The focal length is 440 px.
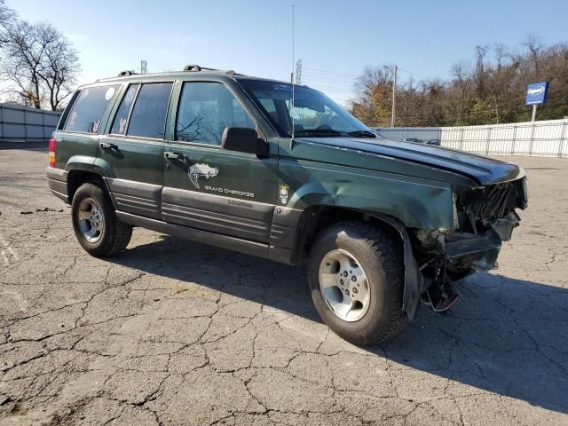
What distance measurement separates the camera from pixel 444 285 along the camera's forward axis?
3.12 m

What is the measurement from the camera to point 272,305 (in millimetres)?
3939

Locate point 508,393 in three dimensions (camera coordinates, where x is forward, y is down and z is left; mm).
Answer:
(2723, 1126, -1403)

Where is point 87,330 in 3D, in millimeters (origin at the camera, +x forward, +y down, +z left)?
(3348, 902, 1508)

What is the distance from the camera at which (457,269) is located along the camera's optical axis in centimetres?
351

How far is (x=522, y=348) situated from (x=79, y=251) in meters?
4.80

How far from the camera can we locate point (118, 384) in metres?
2.67

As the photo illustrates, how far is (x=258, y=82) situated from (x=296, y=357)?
242 centimetres

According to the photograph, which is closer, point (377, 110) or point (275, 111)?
point (275, 111)

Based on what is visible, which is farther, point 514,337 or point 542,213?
point 542,213

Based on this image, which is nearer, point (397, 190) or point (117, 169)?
point (397, 190)

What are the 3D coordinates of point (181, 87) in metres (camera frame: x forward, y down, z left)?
(4.20, -1.21, 0.99)

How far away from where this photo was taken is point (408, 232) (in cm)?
306

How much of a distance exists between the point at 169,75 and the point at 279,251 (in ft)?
7.17

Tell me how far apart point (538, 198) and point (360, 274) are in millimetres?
9381

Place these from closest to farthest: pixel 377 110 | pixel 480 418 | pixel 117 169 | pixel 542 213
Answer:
pixel 480 418 < pixel 117 169 < pixel 542 213 < pixel 377 110

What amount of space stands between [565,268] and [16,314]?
5.72 metres

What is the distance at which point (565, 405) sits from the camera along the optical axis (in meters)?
2.61

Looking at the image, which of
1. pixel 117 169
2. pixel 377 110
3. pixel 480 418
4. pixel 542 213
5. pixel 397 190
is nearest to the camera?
pixel 480 418

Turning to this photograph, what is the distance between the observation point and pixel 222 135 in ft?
12.1

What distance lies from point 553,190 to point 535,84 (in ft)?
122

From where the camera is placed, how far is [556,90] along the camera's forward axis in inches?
2120

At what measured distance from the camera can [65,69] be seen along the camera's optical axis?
52688 mm
